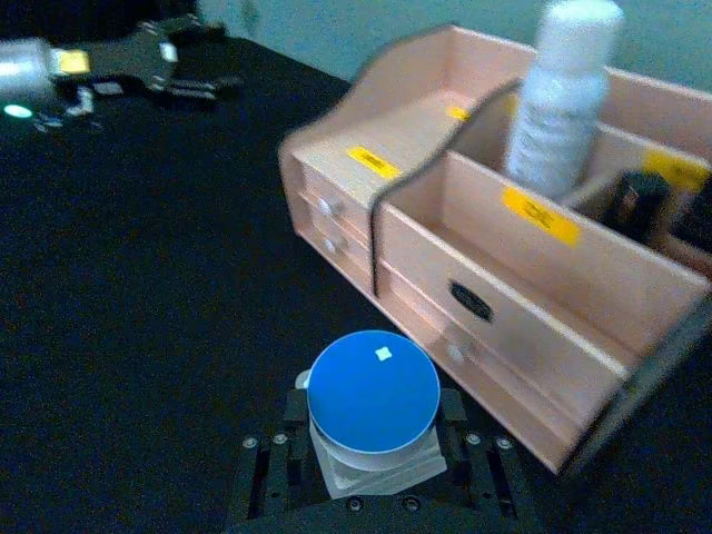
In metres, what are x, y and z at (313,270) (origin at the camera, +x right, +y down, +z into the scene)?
(-0.033, 0.003, 0.365)

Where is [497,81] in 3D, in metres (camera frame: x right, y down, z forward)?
(0.120, -0.154, 0.361)

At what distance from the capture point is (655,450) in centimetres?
24.1

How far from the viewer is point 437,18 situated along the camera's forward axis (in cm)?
47.9

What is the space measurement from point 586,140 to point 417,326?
0.507ft

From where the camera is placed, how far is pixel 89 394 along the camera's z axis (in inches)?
11.46

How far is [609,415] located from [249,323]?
23.7cm

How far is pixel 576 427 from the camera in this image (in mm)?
221

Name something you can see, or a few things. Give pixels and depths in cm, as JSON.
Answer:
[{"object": "tiered storage box", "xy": [523, 279], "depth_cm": 28.2}, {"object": "facial cleanser", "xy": [562, 100], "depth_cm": 22.2}, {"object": "watermelon frost", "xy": [372, 391], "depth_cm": 15.1}]

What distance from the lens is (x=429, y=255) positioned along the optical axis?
0.835ft

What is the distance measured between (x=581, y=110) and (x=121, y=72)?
349 mm

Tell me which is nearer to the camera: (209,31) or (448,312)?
(448,312)

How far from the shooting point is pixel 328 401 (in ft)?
0.493

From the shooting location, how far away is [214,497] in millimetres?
240

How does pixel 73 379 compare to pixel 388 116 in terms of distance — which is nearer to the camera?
pixel 73 379

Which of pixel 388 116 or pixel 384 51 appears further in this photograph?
pixel 388 116

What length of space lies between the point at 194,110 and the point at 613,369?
362mm

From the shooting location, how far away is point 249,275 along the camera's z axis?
0.365 m
